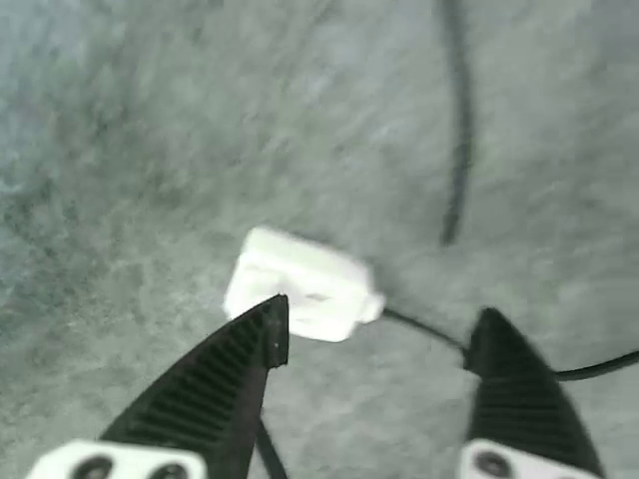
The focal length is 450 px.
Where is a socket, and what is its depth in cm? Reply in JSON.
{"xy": [299, 284], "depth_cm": 16.1}
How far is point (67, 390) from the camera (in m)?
0.21
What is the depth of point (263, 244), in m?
0.16
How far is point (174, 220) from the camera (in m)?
0.17
